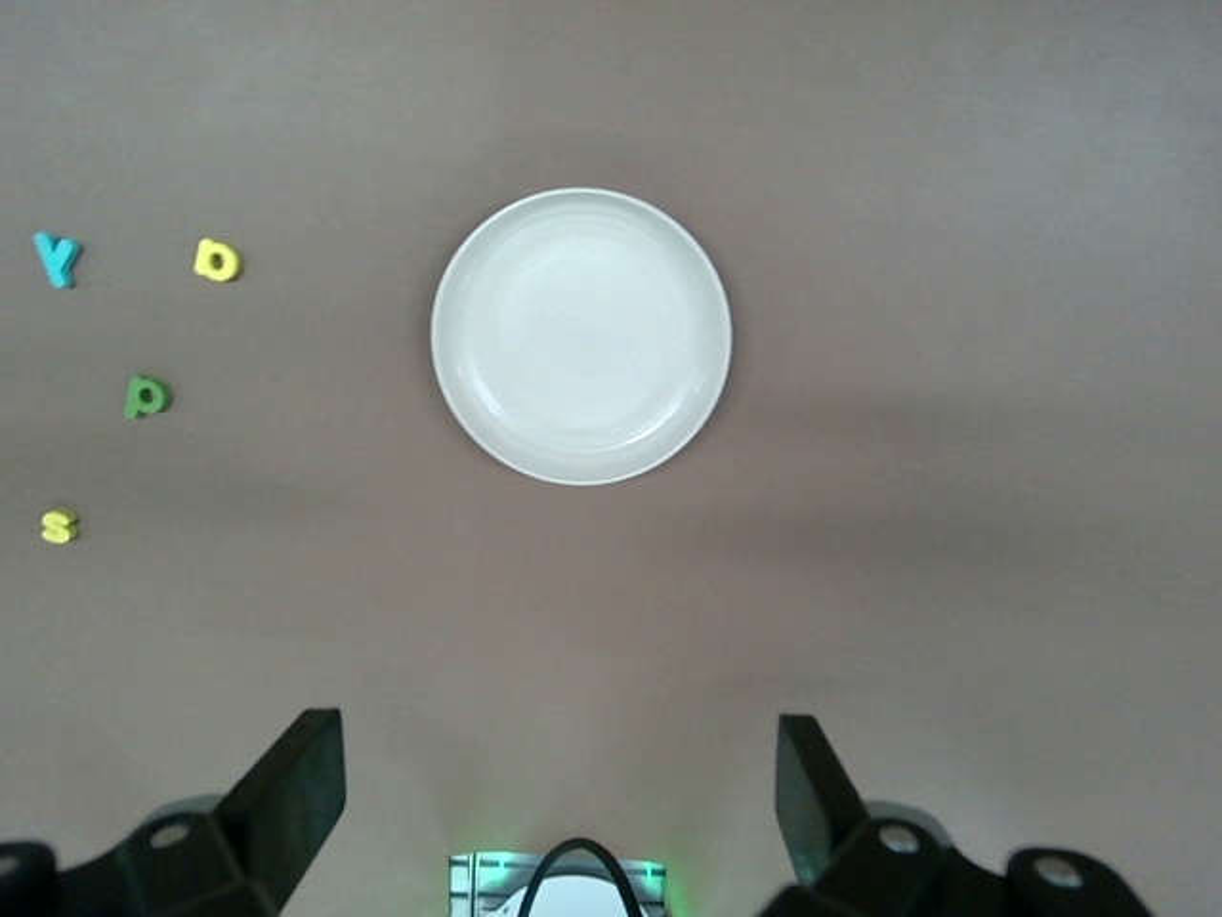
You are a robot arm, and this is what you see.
> Determine the physical width of the beige plate at (583, 335). Measure in millimeters. Leave out the unit.
200
> How far into the scene is the beige plate at (583, 335), counting from the camera in millimeters? Leave out the unit.
511
